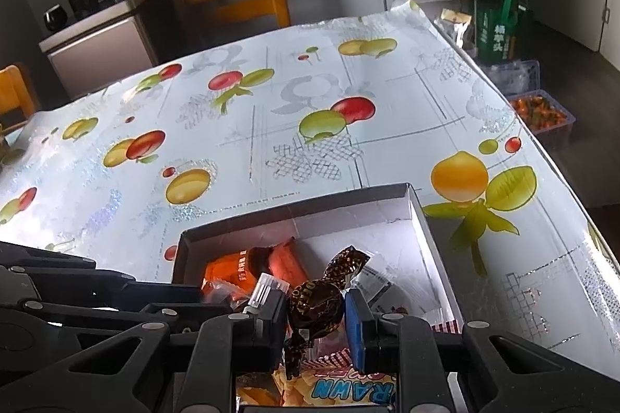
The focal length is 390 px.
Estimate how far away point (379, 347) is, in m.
0.095
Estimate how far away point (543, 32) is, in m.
2.007
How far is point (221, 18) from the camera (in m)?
1.304
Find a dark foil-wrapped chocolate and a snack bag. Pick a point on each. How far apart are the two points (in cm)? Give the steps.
Dark foil-wrapped chocolate: at (350, 261), depth ≈ 16.1 cm
Snack bag: at (327, 381), depth ≈ 16.7 cm
Difference across the image ≈ 5.8 cm
Depth difference = 16.7 − 16.1 = 0.6 cm
Distance = √(difference across the image² + depth difference²) = √(5.8² + 0.6²) = 5.8 cm
